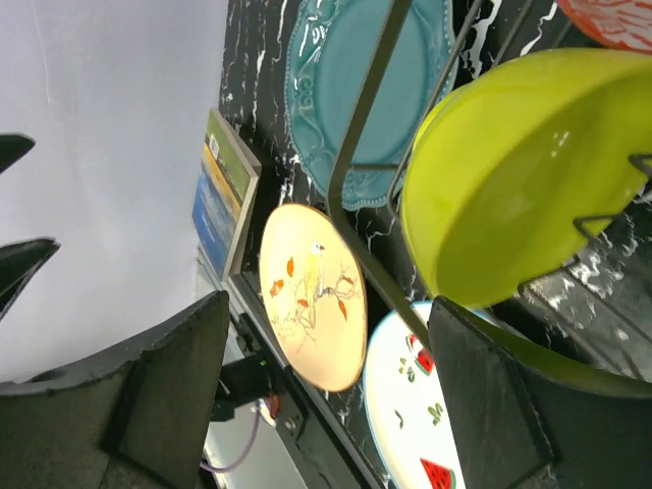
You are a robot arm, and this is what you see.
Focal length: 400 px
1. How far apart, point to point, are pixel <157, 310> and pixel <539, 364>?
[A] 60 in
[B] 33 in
[B]
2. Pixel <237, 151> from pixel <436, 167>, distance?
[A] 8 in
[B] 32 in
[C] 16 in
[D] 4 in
[C]
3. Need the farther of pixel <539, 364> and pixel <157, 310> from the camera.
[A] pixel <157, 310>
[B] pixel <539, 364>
[A]
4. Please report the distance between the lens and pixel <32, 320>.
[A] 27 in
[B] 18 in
[A]
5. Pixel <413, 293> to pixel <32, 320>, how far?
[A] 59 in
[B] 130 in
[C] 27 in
[C]
